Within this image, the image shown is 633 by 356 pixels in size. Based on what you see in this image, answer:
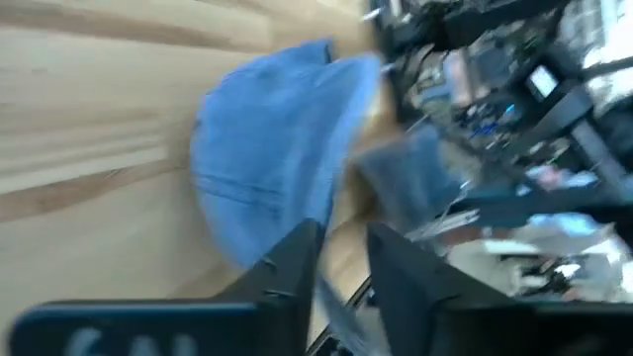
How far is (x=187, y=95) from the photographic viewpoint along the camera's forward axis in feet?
0.863

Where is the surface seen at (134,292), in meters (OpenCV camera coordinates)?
(-0.122, 0.073, 0.210)

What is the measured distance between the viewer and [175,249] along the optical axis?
0.237 metres

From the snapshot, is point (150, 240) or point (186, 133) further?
point (186, 133)

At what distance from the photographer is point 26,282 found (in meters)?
0.168

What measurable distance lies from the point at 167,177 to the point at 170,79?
3.11 inches

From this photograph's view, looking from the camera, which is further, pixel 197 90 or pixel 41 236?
pixel 197 90

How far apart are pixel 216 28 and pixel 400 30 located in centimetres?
44.7

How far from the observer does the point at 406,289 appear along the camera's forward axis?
7.3 centimetres

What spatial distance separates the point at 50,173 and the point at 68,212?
0.024 metres

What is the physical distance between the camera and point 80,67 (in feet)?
0.662

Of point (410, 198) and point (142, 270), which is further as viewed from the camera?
point (410, 198)

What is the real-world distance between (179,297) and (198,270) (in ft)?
0.077

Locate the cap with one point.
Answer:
(268,148)

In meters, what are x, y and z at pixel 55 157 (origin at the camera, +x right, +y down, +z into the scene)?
(-0.154, -0.014, 0.185)

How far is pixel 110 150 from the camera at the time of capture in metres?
0.209

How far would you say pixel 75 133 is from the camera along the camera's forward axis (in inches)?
7.66

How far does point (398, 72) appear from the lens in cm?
64.7
